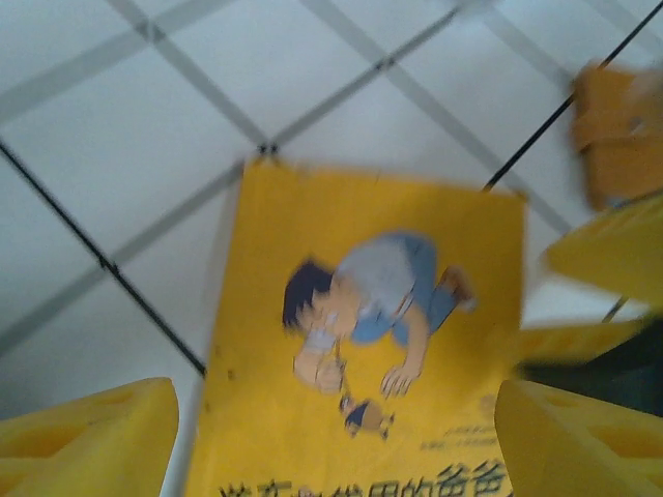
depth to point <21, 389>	17 centimetres
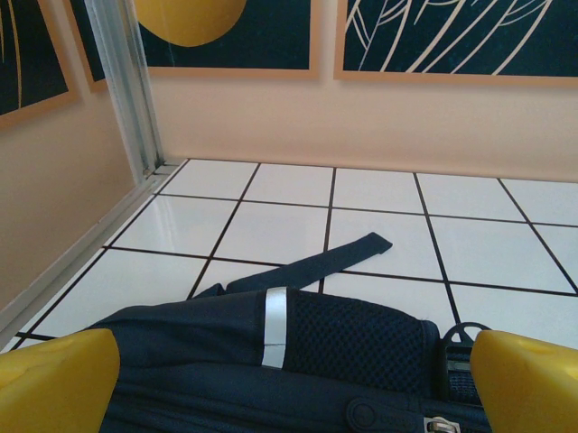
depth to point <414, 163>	48 centimetres
